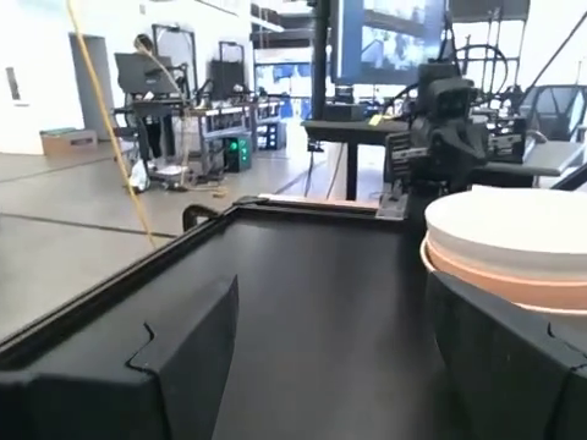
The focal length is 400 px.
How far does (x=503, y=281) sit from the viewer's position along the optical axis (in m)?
0.250

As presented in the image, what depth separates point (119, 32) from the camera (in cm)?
526.1

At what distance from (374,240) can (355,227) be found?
0.068m

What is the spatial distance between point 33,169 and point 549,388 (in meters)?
6.204

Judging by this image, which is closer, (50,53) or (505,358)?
(505,358)

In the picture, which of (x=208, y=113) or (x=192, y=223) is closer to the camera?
(x=192, y=223)

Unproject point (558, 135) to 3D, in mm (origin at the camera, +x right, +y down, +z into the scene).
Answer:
(2221, -713, 3270)

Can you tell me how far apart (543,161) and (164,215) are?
2.966 m

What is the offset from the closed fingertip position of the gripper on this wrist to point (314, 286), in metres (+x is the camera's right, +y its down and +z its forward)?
(0.017, 0.068, 0.413)

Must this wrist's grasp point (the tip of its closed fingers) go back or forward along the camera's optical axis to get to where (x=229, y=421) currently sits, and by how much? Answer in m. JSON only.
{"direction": "forward", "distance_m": 0.203}

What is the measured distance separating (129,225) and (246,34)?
3716mm

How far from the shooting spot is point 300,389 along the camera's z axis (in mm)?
344

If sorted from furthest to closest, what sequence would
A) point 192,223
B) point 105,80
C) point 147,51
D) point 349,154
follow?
point 105,80 > point 147,51 > point 349,154 > point 192,223

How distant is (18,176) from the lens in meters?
4.871

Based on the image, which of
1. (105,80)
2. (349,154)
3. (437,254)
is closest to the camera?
(437,254)

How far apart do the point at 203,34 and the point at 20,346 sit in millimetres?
5797

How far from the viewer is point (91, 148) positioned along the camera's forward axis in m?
6.059

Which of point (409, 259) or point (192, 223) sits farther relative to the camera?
point (192, 223)

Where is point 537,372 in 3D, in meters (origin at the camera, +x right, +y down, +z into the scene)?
(0.040, 0.025, 0.064)

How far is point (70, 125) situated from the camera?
6.123 meters

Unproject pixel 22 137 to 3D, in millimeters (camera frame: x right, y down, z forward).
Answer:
(-3916, -1193, 5738)

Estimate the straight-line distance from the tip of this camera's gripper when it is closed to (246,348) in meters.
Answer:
0.317

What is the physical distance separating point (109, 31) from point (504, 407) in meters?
6.238

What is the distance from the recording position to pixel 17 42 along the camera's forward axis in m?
5.505

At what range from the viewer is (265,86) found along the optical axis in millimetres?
5740

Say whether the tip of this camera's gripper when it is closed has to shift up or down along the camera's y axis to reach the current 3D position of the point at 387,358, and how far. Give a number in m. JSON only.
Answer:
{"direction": "down", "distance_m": 0.115}

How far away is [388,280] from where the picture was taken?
0.534m
